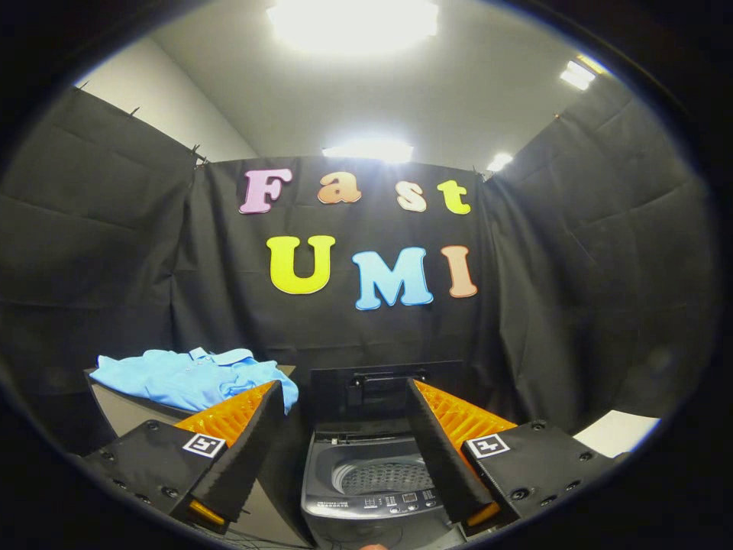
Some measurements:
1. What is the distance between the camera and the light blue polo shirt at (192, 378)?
307 millimetres.
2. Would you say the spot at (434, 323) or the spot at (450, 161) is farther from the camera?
The spot at (450, 161).
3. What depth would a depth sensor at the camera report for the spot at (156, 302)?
762 millimetres.
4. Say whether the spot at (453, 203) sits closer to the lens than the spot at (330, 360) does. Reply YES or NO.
NO.
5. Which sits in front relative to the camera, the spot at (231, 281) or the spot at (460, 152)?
The spot at (231, 281).
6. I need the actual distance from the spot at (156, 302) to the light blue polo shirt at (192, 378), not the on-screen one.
739 millimetres.
